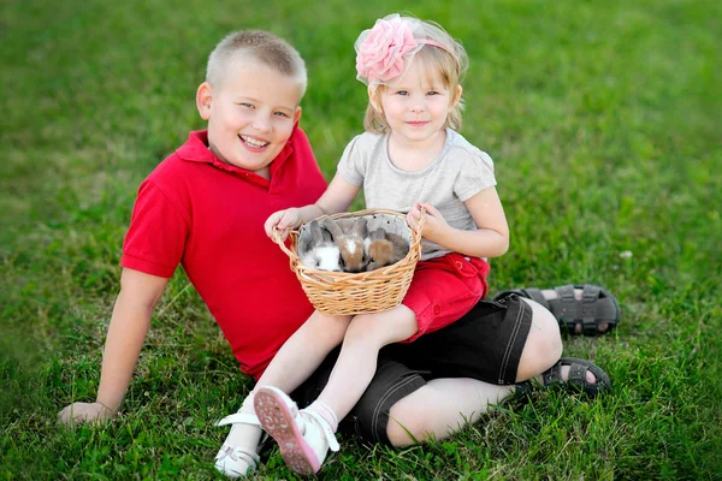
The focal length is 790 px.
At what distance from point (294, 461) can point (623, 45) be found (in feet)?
16.7

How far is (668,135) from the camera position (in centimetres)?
499

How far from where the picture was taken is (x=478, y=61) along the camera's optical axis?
5.91 meters

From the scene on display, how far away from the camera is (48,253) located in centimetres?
380

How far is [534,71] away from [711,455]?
3792 millimetres

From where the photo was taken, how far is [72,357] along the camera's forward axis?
3.06 metres

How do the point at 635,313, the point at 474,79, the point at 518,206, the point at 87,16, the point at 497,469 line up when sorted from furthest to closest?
the point at 87,16, the point at 474,79, the point at 518,206, the point at 635,313, the point at 497,469

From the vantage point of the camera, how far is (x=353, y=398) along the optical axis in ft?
7.81

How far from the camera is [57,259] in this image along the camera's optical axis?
3734 mm

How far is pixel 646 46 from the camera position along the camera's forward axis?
627cm

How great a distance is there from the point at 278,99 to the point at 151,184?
52 cm

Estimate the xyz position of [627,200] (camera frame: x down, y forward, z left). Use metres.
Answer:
(-0.21, 4.04, -1.36)

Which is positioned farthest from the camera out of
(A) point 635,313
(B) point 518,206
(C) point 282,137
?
(B) point 518,206

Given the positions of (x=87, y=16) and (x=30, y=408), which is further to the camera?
(x=87, y=16)

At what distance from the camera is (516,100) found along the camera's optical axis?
5320 mm

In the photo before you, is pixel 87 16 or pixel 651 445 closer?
pixel 651 445

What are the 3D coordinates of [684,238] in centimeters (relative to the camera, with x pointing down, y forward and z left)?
(-1, 383, -156)

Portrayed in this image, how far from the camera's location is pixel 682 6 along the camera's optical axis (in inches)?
286

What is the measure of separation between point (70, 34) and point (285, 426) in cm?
540

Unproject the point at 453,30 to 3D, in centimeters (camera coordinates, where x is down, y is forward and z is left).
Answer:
(-166, 626, -73)

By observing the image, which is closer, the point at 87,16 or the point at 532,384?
the point at 532,384

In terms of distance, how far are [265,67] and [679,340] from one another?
1.82m

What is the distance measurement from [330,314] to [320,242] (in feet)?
0.73
